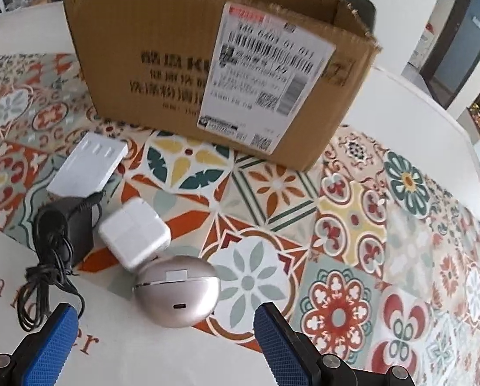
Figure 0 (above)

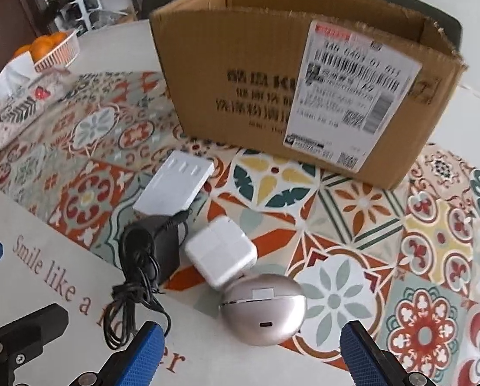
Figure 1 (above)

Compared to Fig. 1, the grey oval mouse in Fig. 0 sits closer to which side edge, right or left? left
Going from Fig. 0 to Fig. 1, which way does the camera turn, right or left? left
